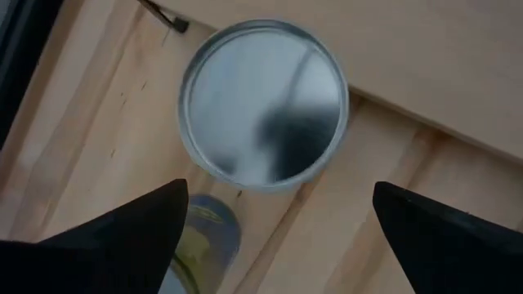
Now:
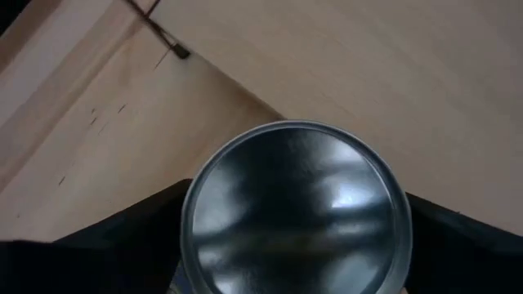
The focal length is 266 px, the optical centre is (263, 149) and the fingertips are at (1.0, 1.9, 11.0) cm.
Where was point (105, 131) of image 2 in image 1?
[134, 108]
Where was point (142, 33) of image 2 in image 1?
[146, 17]
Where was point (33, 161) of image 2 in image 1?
[89, 144]
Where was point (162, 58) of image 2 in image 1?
[165, 36]
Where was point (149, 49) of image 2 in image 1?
[154, 31]
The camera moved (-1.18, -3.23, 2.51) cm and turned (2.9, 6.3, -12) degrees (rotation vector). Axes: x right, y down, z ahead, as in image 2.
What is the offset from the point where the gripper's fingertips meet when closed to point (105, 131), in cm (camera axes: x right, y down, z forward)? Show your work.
Match in image 1: (134, 108)
Lens distortion: small
With the camera's turn undone = (134, 108) rotated by (-2.9, -6.3, 12) degrees = (108, 89)
Shift in y = 89 - 131 = -42 px
Pixels from centre = 89 - 149 = -60 px
Depth = (focal length * move down - pixels from centre * move ahead) / shift = (266 * (-3.23) - (-60) * 2.51) / (-42) = (-859.18 - (-150.6)) / (-42) = -708.58 / (-42) = 16.9 cm
Right of the camera ~ -10.2 cm
Down from the camera ~ -1.2 cm
From the fingertips = (right, down, depth) - fingertips = (-10.2, -1.2, 16.9) - (1.0, 1.9, 11.0) = (-11.2, -3.1, 5.9) cm
If I closed now, would that point be between the fingertips? no
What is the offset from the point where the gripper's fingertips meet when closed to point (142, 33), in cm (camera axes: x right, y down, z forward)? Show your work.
Match in image 1: (146, 17)
Lens distortion: small
With the camera's turn undone = (146, 17) rotated by (-2.9, -6.3, 12) degrees = (143, 2)
Shift in y = 2 - 33 = -31 px
Pixels from centre = 2 - 149 = -147 px
Depth = (focal length * move down - pixels from centre * move ahead) / shift = (266 * (-3.23) - (-147) * 2.51) / (-31) = (-859.18 - (-368.97)) / (-31) = -490.21 / (-31) = 15.8 cm
Right of the camera ~ -7.3 cm
Down from the camera ~ -7.0 cm
From the fingertips = (right, down, depth) - fingertips = (-7.3, -7.0, 15.8) - (1.0, 1.9, 11.0) = (-8.3, -8.9, 4.8) cm
If I closed now, would that point be between the fingertips? no
